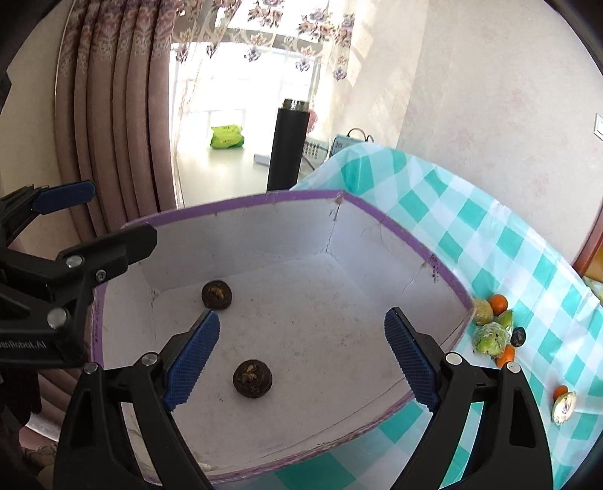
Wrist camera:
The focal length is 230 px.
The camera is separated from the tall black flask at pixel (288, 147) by 42.9 cm.
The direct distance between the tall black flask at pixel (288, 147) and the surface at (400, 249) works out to 29.8 cm.
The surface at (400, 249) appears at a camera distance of 26.9 cm.
